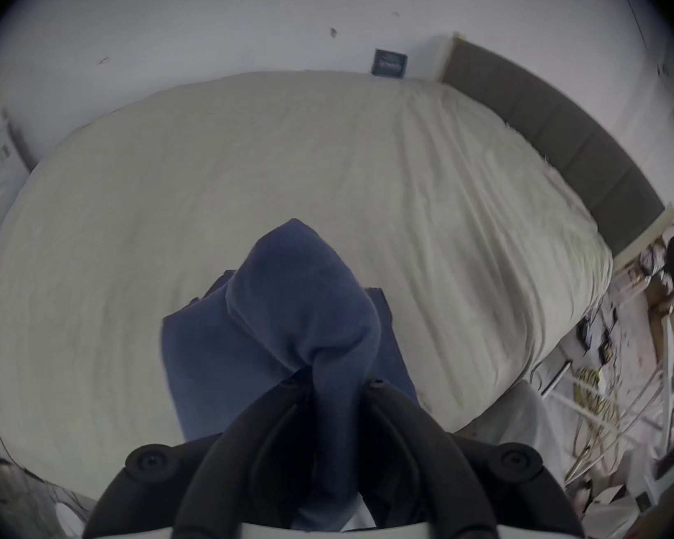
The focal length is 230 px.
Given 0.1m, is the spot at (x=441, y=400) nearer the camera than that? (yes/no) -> No.
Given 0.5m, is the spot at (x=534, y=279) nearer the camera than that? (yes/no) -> Yes.
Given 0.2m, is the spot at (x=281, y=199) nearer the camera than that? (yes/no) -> No.
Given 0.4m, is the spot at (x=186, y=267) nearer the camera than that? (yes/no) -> Yes.
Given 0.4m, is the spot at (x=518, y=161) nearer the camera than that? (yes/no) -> No.
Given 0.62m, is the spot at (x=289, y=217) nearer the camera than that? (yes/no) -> Yes.
